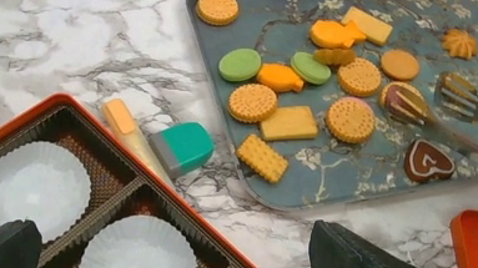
[request] Scanning the photo from its right edge to its left, does the centre come before or after the blue-grey floral tray located at (428, 0)?
[reply] after
[request] To grab the round orange cookie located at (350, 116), should the gripper move toward the left or right side of the image?
[reply] right
[request] Swinging the camera to the right, is the round orange cookie lost from view earlier or later than the middle of the current shot?
[reply] later
